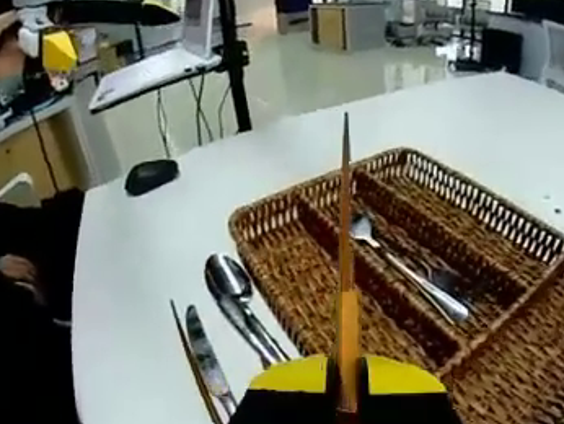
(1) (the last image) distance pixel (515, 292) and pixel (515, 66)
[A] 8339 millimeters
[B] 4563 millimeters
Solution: B
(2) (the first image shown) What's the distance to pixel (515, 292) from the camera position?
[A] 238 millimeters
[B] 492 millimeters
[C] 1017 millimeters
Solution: A
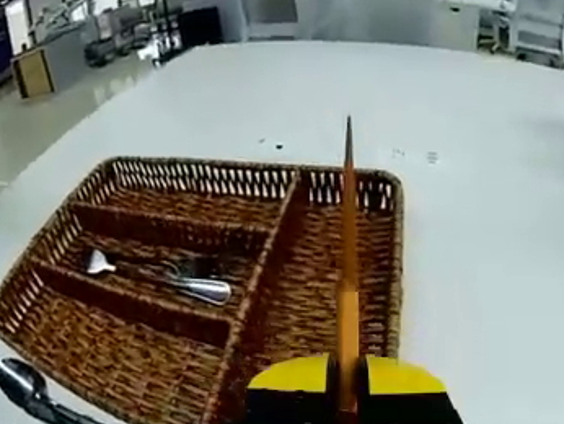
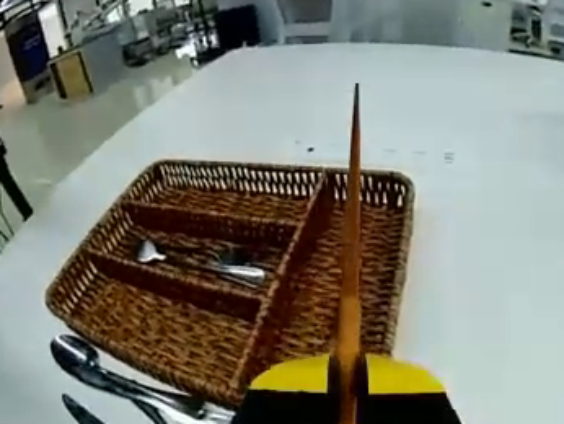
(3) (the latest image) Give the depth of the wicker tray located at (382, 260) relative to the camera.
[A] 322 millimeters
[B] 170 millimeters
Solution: A
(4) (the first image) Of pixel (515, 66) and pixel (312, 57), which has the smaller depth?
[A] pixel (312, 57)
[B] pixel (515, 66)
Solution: B
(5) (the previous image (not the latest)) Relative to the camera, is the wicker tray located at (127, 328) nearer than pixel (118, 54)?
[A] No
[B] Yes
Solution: B
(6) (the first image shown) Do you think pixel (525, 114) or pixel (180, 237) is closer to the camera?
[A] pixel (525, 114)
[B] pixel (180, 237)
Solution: B
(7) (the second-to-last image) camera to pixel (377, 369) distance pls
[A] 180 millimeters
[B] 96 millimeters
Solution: B
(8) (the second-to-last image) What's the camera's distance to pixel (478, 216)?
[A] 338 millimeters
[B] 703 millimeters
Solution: A
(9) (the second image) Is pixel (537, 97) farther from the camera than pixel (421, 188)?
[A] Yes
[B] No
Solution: A
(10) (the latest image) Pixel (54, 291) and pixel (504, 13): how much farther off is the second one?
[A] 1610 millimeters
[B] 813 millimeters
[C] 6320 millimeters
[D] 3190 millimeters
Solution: A
